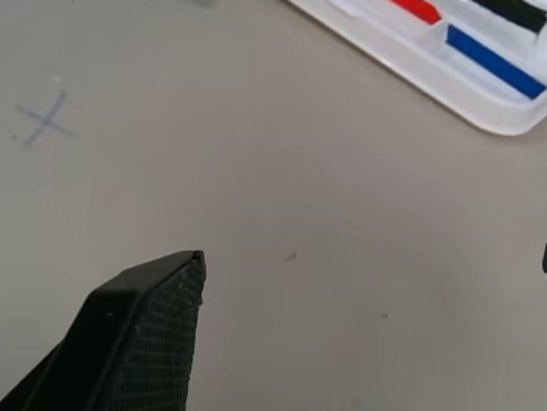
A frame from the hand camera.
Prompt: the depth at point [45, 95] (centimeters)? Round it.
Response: Looks like 24 centimeters.

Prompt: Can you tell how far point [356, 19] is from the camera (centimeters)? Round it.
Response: Somewhere near 27 centimeters.

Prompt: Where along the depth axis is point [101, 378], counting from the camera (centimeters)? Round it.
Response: The camera is 7 centimeters from point [101, 378].

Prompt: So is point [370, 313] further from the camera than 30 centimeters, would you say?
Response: no

